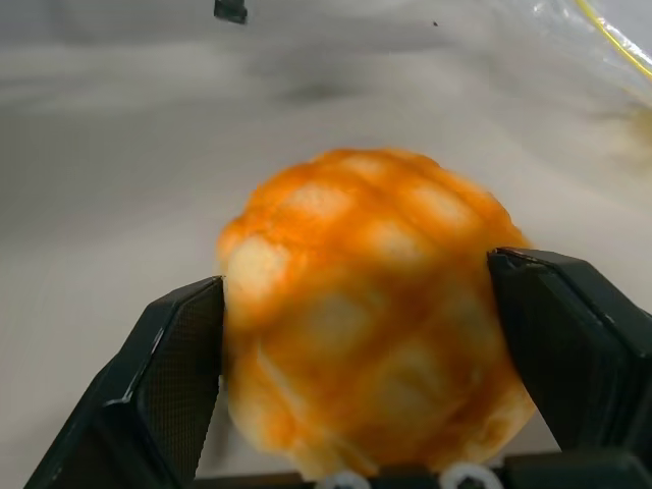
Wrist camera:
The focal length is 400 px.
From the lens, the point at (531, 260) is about eight centimetres away.
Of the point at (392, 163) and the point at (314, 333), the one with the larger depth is the point at (392, 163).
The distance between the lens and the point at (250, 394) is eight centimetres.
